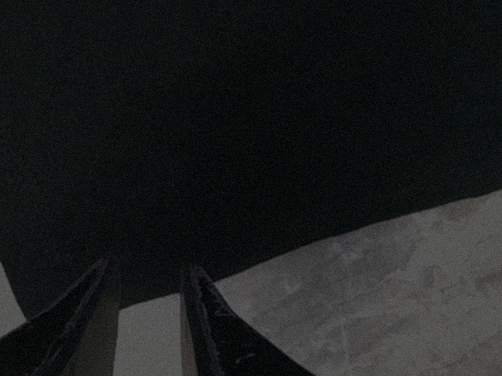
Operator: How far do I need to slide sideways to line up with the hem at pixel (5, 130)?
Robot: Left by 4.1 centimetres.
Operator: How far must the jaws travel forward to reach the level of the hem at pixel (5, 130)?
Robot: About 3.9 centimetres.
